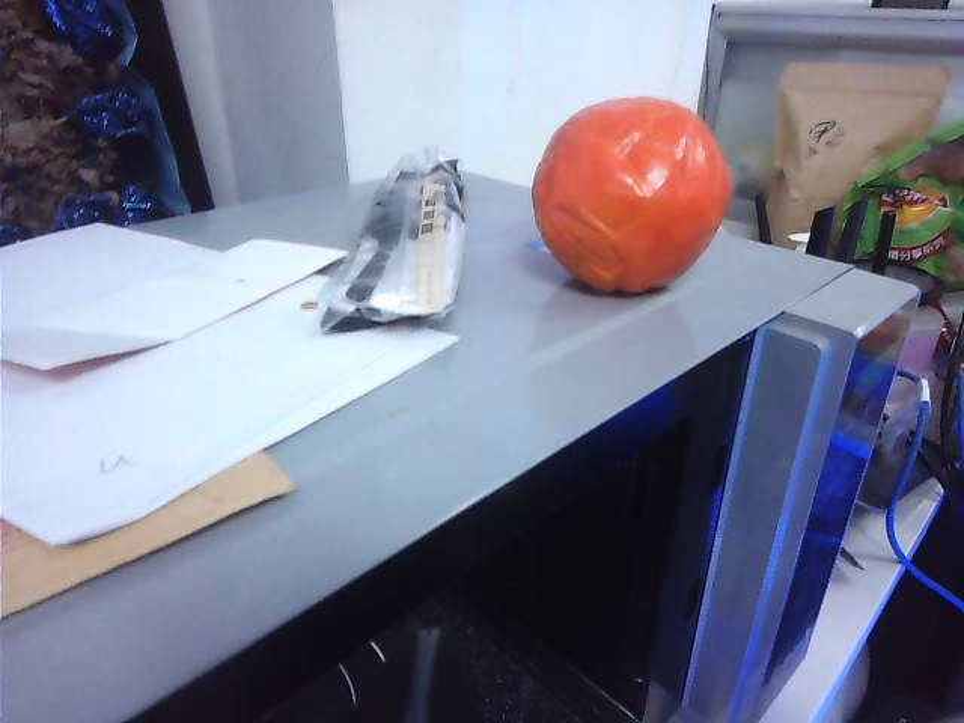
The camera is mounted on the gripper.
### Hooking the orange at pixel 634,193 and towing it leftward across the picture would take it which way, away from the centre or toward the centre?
Toward the centre

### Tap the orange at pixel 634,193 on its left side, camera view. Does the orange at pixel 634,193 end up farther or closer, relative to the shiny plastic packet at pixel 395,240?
Farther

